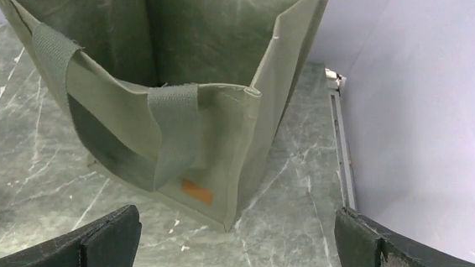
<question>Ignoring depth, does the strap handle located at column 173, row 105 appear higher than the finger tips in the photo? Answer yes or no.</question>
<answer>yes</answer>
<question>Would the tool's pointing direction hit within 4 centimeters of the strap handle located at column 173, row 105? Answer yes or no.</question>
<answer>no</answer>
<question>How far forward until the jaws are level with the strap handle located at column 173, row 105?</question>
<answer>roughly 12.3 centimeters</answer>
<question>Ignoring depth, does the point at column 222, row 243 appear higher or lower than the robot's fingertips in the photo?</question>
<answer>lower</answer>
